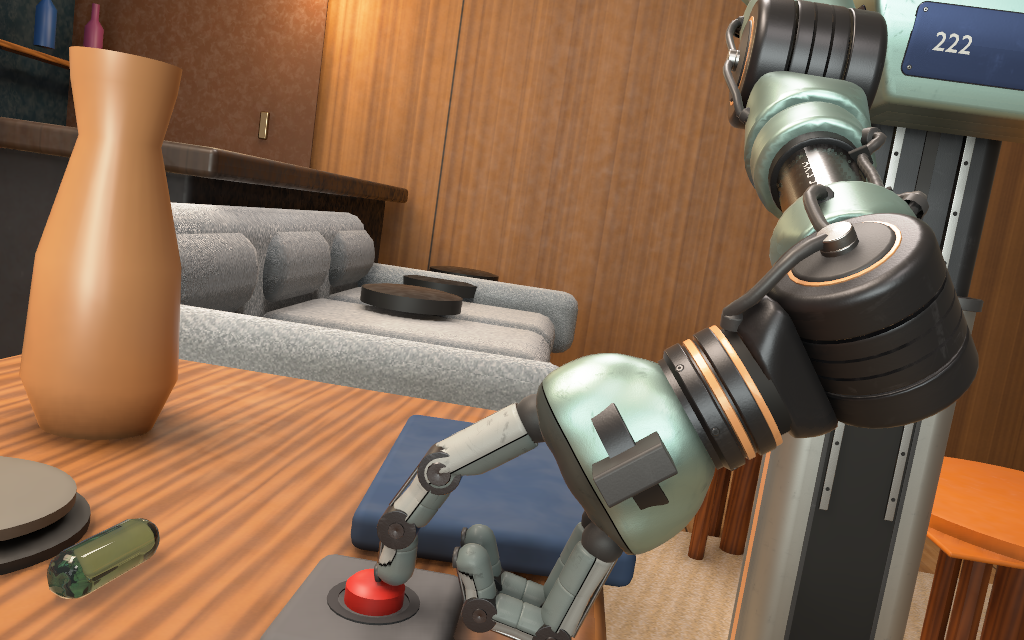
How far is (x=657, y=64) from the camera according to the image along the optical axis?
4.267m

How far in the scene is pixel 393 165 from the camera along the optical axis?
4.447 m

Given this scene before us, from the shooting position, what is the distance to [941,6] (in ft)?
2.495

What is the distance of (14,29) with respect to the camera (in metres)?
3.955

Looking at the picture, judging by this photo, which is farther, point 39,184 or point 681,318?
point 681,318

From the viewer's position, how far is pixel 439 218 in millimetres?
4460

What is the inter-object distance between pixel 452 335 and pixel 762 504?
1505 millimetres

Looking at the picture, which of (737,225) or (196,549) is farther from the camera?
(737,225)

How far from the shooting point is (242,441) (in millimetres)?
638

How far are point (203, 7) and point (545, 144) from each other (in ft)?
6.504

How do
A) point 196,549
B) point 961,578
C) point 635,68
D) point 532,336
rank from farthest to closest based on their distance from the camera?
point 635,68
point 532,336
point 961,578
point 196,549

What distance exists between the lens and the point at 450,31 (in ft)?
14.227

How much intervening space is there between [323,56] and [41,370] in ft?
13.696

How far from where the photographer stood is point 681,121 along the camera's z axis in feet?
14.077

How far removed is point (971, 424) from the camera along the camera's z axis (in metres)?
4.349

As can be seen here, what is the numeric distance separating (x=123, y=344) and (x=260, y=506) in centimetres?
16.9

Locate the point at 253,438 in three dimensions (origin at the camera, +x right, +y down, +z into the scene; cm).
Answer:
(-21.0, 9.6, 64.9)

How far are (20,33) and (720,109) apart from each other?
3.589 metres

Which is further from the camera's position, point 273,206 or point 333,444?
point 273,206

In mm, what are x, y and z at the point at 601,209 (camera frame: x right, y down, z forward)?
(489, -604, 4380)

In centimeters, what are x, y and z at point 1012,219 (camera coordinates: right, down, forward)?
(263.0, -52.8, 420.9)

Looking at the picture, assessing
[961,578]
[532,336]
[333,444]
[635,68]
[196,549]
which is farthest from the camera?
[635,68]

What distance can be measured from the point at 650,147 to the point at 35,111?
10.657ft
